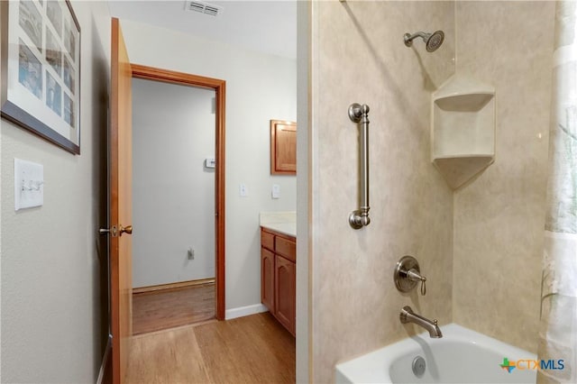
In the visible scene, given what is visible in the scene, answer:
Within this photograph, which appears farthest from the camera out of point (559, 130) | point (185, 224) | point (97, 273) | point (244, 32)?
point (185, 224)

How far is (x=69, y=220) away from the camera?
46.2 inches

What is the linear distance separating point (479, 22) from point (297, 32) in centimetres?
96

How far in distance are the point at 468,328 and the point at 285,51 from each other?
2584mm

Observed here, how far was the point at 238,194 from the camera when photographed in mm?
2678

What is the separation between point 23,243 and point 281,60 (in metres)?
2.63

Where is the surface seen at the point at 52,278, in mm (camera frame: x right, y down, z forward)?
(-785, 287, 973)

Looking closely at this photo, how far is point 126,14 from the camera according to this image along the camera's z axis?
221 centimetres

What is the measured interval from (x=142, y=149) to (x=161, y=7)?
169cm

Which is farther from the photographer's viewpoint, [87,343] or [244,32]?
[244,32]

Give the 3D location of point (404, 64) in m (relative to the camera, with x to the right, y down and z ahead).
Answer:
(0.53, -0.59, 1.34)

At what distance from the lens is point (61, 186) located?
108 centimetres

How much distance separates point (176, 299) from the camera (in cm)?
312

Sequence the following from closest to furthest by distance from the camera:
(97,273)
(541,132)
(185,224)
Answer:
(541,132) → (97,273) → (185,224)

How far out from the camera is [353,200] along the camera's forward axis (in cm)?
118

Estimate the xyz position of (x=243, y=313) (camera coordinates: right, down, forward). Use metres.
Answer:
(-0.41, 1.12, 2.69)

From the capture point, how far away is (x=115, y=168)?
1486mm

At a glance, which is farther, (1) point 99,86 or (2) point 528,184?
(1) point 99,86

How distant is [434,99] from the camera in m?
1.45

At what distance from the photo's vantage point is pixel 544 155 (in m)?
1.22

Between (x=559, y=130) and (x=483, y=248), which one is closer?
(x=559, y=130)

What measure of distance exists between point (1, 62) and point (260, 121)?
86.7 inches

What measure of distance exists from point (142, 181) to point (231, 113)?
1.51 metres
